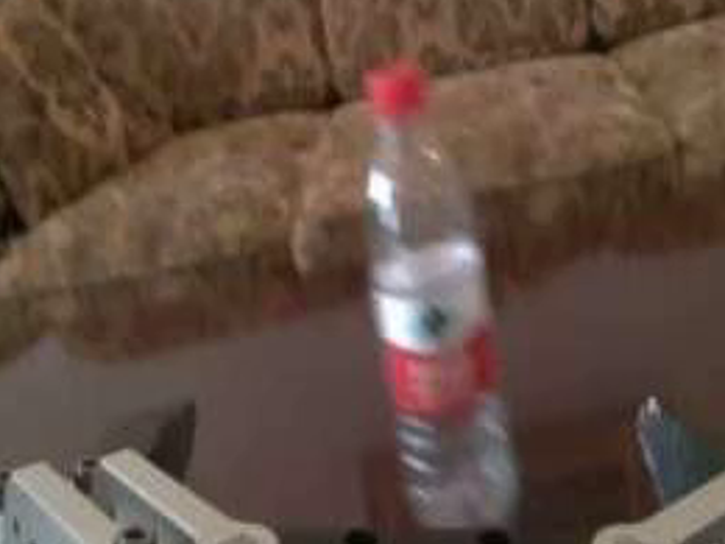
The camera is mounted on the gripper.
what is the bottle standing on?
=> it's standing on a dark, shiny tabletop.
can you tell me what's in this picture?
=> a blurry clear plastic bottle with a red cap stands on a dark, shiny surface in front of a brown patterned sofa, with parts of a gripper at the bottom edges.
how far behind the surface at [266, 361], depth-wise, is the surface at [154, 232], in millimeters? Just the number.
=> 606
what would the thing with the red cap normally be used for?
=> holding water or another drink
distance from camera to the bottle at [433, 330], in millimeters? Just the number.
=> 521
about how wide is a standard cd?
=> a standard cd is about 12 centimeters across.
